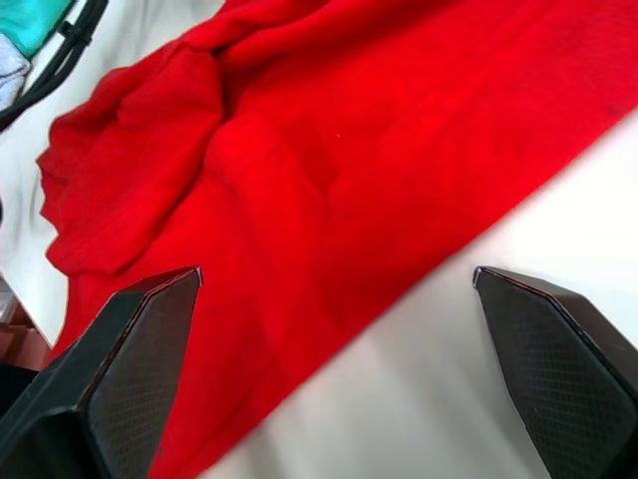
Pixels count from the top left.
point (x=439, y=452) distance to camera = 3.7 inches
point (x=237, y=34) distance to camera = 6.1 inches
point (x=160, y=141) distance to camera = 6.8 inches
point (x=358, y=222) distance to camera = 4.4 inches
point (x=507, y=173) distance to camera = 3.9 inches
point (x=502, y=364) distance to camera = 3.3 inches
